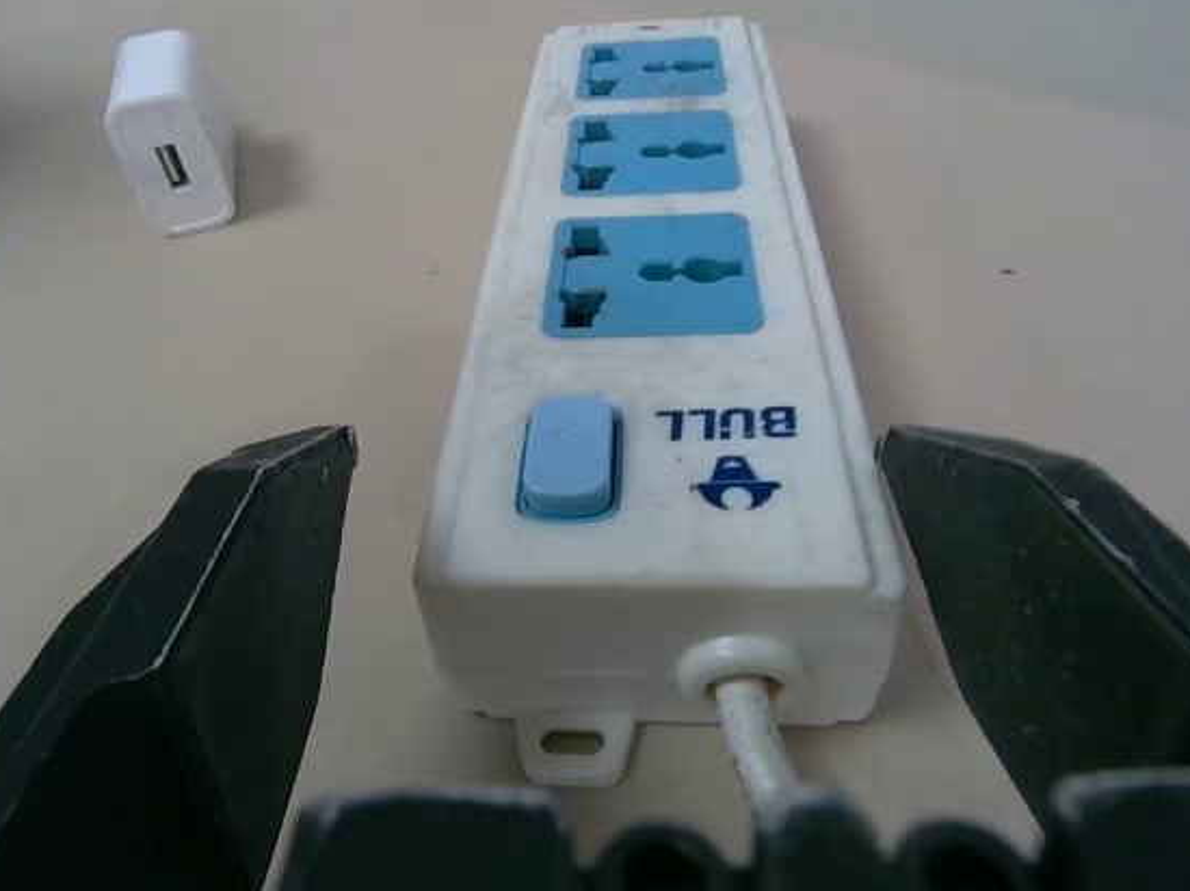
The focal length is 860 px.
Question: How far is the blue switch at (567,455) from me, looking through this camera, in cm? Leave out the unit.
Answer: 10.7

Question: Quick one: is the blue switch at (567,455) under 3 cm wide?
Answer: yep

